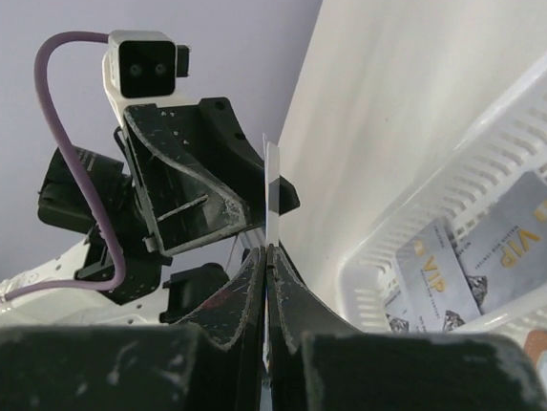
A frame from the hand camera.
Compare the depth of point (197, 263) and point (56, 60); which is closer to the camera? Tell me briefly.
Checking point (197, 263) against point (56, 60), the one with less depth is point (56, 60).

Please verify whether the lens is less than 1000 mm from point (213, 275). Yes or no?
yes

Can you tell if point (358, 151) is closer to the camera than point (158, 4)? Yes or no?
yes

